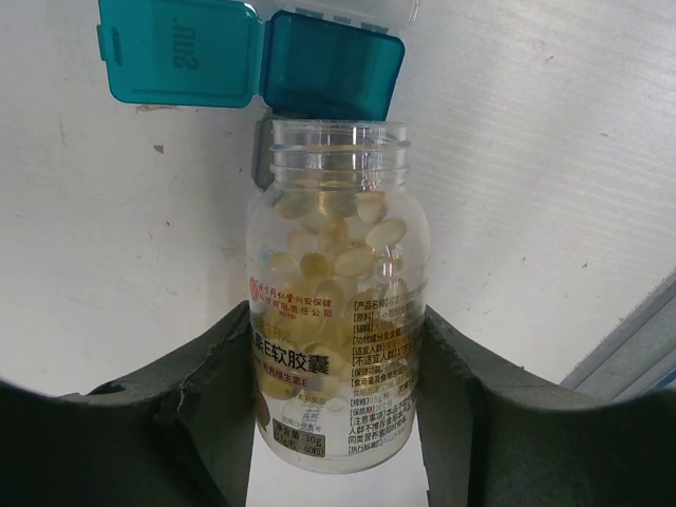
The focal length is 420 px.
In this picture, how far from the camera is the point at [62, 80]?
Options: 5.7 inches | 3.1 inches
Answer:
5.7 inches
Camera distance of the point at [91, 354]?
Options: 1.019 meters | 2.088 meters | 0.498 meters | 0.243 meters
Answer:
0.243 meters
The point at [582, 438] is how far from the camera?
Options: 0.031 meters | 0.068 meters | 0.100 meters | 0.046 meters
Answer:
0.046 meters
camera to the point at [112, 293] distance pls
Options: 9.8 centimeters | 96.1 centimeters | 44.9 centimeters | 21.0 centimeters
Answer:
21.0 centimeters
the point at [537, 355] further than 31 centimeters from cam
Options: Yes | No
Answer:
No
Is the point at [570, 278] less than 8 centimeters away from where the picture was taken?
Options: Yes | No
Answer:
No
